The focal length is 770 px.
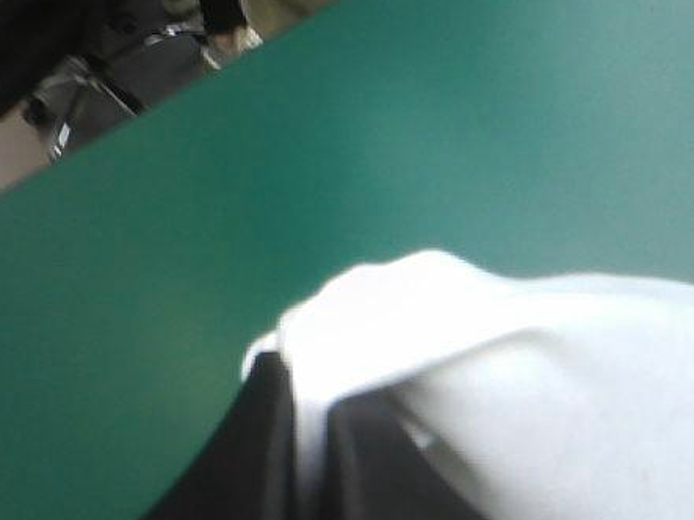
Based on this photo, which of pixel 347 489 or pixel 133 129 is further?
pixel 133 129

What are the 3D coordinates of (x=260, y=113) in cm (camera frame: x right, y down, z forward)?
(-6.5, -11.0, 57.3)

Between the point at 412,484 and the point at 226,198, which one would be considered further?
the point at 226,198

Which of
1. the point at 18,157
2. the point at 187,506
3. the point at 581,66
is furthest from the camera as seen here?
the point at 18,157

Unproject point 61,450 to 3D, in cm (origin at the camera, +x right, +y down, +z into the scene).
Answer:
(-18.6, 12.3, 50.9)

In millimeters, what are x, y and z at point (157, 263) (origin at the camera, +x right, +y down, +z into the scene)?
(-135, 3, 547)

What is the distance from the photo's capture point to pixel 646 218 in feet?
1.415

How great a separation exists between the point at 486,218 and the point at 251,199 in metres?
0.169

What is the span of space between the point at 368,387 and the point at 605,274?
348mm

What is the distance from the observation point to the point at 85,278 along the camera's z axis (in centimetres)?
56.7

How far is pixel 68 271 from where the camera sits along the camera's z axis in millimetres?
577

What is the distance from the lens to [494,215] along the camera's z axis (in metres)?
0.466

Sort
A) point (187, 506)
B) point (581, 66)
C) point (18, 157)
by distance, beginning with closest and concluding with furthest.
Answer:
point (187, 506), point (581, 66), point (18, 157)

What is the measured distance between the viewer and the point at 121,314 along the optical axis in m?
0.540

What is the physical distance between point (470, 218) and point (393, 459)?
39.3 centimetres

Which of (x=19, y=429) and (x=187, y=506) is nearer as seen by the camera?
(x=187, y=506)

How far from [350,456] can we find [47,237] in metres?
0.566

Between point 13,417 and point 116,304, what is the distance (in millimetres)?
102

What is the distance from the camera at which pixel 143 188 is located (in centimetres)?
58.5

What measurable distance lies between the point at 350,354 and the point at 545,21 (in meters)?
0.458

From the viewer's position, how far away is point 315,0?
3.249 feet

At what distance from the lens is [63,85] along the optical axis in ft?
6.853

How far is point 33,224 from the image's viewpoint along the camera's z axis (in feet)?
2.010
